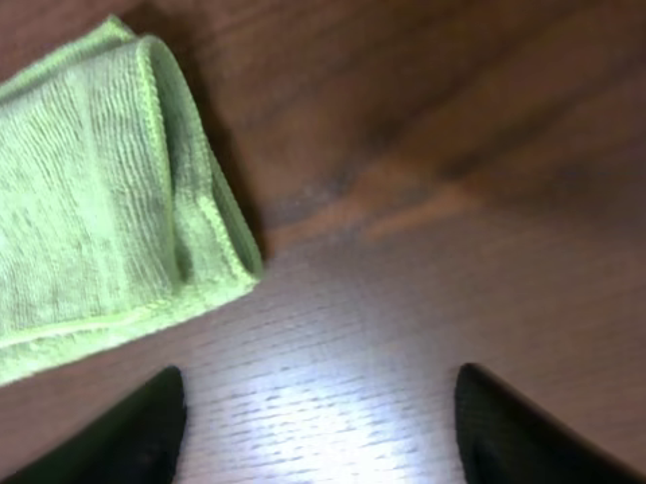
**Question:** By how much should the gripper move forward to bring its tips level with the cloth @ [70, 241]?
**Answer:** Still 7.1 cm.

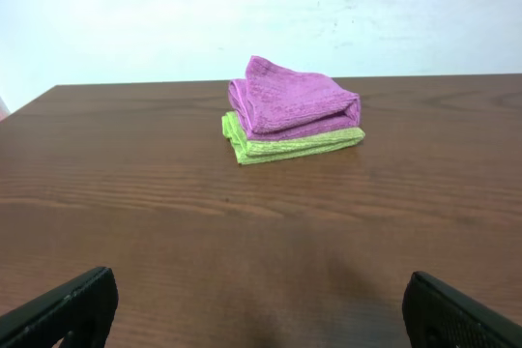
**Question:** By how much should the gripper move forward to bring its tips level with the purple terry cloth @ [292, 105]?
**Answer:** Still 29.5 cm.

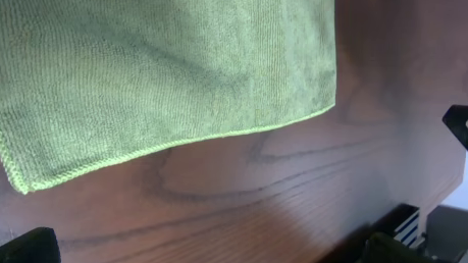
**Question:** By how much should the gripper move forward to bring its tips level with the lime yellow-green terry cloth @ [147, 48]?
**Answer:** Still 12.2 cm.

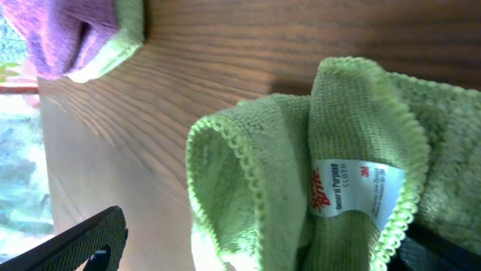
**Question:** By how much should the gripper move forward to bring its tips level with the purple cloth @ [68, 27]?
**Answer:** Still 13.8 cm.

